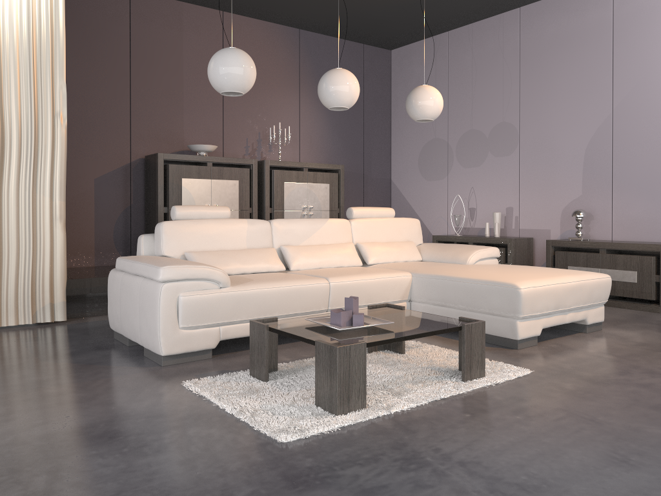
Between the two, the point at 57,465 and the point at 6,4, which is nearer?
the point at 57,465

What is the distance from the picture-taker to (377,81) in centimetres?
755

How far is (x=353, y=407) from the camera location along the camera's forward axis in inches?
89.5

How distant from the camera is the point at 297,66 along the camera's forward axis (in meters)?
6.80

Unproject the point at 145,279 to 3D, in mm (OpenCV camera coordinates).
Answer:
(-1024, 330, 3164)

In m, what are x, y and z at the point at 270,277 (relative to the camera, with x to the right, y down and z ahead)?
(-0.37, 0.36, 3.56)

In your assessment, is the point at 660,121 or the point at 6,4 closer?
the point at 6,4

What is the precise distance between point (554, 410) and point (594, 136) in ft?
12.6

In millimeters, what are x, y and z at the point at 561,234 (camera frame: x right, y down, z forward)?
(2317, 144, 5723)

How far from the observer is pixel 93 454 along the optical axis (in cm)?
190

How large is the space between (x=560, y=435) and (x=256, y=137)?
501 centimetres

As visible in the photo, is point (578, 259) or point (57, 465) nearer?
point (57, 465)

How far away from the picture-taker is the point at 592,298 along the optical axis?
378cm

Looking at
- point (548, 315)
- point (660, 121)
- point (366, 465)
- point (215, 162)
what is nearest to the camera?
point (366, 465)

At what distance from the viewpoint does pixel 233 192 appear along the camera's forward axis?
5844 millimetres

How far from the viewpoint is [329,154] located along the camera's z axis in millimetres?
7090

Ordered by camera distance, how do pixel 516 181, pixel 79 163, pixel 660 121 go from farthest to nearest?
pixel 516 181, pixel 79 163, pixel 660 121

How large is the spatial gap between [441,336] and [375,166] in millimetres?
4097

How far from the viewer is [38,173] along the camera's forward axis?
410cm

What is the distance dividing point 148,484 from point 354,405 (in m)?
0.86

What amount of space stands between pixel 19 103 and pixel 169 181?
163 cm

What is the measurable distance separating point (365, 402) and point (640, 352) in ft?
6.32

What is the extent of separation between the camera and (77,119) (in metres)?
5.33
